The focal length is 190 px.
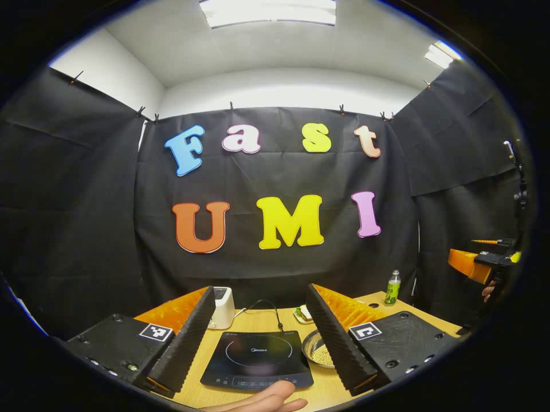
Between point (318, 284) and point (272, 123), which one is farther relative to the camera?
point (272, 123)

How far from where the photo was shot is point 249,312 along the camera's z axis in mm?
734

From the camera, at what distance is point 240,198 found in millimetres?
925

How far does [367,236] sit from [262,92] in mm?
1845

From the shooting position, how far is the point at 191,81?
1723mm

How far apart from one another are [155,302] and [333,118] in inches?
68.08

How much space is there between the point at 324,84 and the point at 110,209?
7.814ft

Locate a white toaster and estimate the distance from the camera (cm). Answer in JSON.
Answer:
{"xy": [223, 306], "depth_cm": 54.4}

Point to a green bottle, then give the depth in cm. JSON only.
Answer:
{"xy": [392, 288], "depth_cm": 57.5}

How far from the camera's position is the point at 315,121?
3.502ft

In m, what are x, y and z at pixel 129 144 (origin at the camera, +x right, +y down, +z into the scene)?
(-0.873, -0.431, 0.786)

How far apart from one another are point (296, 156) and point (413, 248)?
3.196 ft

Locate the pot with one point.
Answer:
(319,352)

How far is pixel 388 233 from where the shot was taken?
909 millimetres

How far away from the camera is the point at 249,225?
0.897m

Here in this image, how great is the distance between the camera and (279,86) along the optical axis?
164.5 centimetres

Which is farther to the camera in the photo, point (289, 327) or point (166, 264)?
point (166, 264)

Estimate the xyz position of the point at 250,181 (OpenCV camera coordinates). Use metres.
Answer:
(-0.127, -0.149, 0.947)

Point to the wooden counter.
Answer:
(329, 386)

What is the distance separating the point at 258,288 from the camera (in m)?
0.830

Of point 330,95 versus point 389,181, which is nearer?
point 389,181
